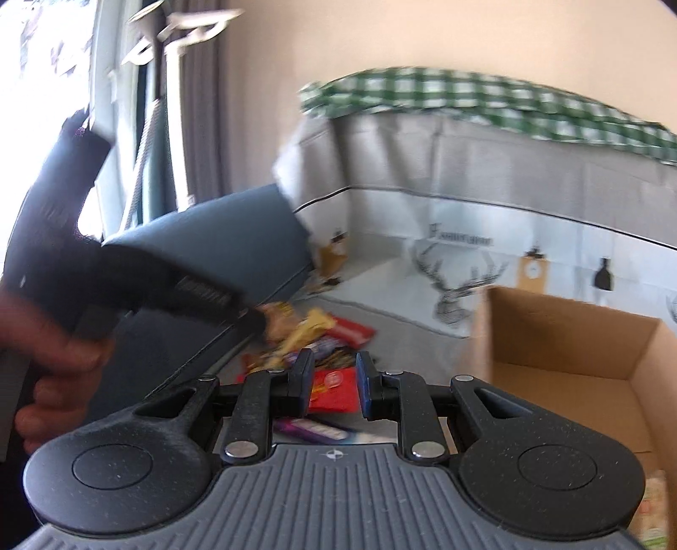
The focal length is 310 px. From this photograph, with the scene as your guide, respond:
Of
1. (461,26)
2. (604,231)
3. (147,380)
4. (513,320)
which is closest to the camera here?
(147,380)

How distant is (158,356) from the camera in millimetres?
293

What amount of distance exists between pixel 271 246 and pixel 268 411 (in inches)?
16.60

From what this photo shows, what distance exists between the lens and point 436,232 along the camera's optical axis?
587 millimetres

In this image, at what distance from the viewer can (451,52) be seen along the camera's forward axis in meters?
0.592

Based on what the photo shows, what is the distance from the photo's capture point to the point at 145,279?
12.9 centimetres

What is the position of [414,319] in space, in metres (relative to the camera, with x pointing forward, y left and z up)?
(0.489, -0.126, -0.057)

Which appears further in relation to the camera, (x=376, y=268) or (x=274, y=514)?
(x=376, y=268)

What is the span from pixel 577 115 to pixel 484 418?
0.691m

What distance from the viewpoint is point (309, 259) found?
23.98 inches

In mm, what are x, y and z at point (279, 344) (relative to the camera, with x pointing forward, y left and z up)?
(388, 70, -76)

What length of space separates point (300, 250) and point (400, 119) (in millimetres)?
337

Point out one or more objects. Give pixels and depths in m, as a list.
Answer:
- red snack packet [332, 389]: 0.317 m
- cardboard box [567, 334]: 0.308 m

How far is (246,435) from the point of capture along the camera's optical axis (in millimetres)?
62

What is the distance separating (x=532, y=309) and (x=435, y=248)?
296 mm

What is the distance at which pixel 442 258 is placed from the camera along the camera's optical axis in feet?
1.953

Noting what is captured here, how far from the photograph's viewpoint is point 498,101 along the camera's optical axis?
1.574ft

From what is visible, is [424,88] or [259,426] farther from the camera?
[424,88]
